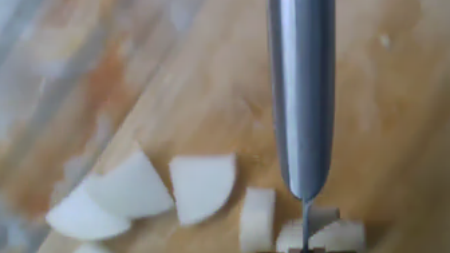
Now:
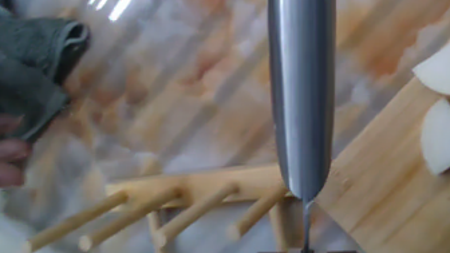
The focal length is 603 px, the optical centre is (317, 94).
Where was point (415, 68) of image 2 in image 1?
[48, 216]
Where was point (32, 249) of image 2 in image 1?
out of view
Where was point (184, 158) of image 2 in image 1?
out of view
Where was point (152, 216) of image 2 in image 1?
out of view
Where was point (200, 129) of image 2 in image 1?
out of view
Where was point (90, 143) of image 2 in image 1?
out of view
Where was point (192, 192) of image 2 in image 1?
out of view
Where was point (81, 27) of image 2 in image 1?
out of view
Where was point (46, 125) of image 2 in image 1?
out of view
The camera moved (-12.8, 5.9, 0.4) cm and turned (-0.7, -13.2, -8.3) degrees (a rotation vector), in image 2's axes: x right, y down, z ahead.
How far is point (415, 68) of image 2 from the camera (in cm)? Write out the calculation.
Match in image 1: (48, 216)
Lens distortion: small
Without the rotation = (48, 216) rotated by (0.7, 13.2, 8.3) degrees = (189, 172)
Disparity in x = 189 - 415 = -226 px
Pixels from centre = 189 - 317 = -128 px
Depth = (focal length * move right - pixels from centre * move ahead) / disparity = (603 * (-12.8) - (-128) * 0.4) / (-226) = (-7718.4 - (-51.2)) / (-226) = -7667.2 / (-226) = 33.9 cm
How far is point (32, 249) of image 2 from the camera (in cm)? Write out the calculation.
Match in image 1: out of view, so can't triangulate
Estimated depth ≈ 34.9 cm
